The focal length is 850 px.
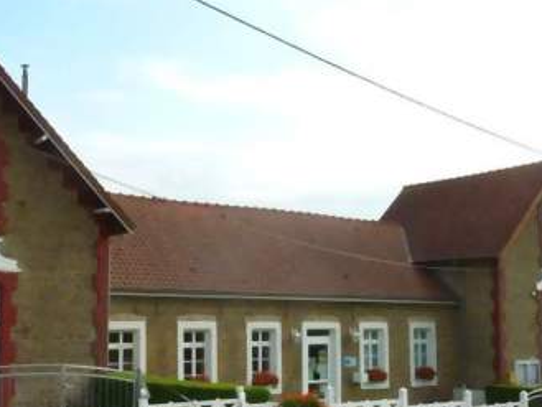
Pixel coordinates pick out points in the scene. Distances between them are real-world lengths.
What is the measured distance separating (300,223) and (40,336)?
12.4 metres

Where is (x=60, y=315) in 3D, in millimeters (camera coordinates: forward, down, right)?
(16484, 2191, -4129)

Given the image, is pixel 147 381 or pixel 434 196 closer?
pixel 147 381

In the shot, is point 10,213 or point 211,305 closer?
point 10,213

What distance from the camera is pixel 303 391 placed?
22.8m

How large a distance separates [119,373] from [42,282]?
2.52 meters

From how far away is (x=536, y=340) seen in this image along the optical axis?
1092 inches

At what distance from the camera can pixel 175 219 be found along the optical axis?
77.2 feet

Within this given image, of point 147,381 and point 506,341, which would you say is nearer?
point 147,381

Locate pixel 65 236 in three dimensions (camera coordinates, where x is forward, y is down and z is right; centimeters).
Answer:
(1686, 66, -410)

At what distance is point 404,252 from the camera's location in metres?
28.7

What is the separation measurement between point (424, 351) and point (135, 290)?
10605 millimetres

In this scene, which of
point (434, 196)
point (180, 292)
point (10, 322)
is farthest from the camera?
point (434, 196)

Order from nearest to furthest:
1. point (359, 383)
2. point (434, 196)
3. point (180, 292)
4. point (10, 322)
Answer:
point (10, 322) < point (180, 292) < point (359, 383) < point (434, 196)

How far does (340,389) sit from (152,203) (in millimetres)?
7369

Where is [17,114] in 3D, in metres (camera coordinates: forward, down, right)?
(16.59, -1.73, -4.94)

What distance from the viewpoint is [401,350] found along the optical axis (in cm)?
2548

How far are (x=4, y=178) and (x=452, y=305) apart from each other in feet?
52.0

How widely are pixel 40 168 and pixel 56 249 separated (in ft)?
5.30

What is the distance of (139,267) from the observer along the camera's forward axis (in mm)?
20459

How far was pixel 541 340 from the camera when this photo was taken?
27925 millimetres

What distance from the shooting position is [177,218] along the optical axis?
23634 millimetres

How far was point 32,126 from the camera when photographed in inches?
655
